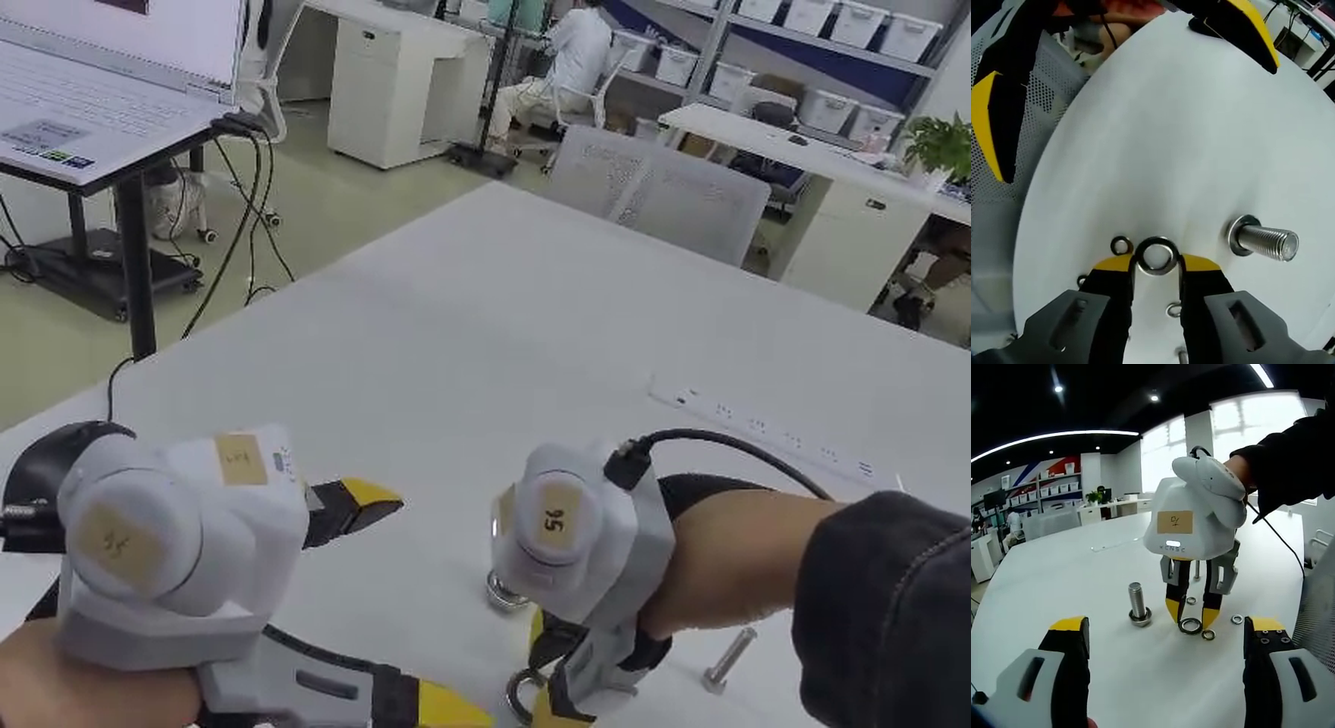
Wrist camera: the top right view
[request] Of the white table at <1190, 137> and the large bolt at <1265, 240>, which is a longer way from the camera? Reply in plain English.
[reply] The white table, it's more distant.
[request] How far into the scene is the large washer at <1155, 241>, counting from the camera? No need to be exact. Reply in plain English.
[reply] I'd estimate 12 centimetres.
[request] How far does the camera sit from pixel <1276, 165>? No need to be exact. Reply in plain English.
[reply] Maybe 14 centimetres.
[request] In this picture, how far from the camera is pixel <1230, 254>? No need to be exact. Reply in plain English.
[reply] Its depth is about 12 centimetres.
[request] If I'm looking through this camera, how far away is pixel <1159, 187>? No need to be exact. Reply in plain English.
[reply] Close to 13 centimetres.
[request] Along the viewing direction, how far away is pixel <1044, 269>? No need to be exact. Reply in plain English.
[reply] Roughly 12 centimetres from the viewpoint.
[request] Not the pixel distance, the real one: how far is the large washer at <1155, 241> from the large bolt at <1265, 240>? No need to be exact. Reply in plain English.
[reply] 8 centimetres or so.
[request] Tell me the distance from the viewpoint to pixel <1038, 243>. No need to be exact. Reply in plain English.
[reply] Approximately 13 centimetres.
